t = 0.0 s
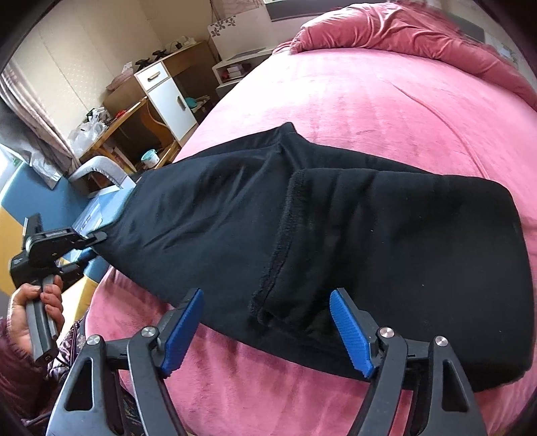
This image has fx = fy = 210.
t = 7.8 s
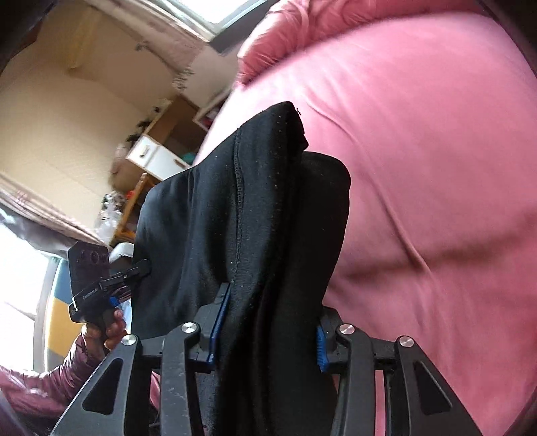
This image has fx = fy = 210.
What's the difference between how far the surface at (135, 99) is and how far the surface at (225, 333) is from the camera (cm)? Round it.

Roughly 143 cm.

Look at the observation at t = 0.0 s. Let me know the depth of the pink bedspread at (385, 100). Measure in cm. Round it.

Roughly 28 cm.

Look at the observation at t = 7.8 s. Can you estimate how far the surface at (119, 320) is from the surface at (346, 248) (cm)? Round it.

Roughly 33 cm.

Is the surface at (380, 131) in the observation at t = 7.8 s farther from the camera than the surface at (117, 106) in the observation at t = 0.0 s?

No.

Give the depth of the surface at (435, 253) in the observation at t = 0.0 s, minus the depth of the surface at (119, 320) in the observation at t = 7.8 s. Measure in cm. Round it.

-12 cm.

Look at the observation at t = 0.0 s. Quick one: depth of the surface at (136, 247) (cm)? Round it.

Roughly 24 cm.

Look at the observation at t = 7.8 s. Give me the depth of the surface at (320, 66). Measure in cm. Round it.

Roughly 42 cm.

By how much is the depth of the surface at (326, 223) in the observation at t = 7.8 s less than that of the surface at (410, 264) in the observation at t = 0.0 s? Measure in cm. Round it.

3 cm.

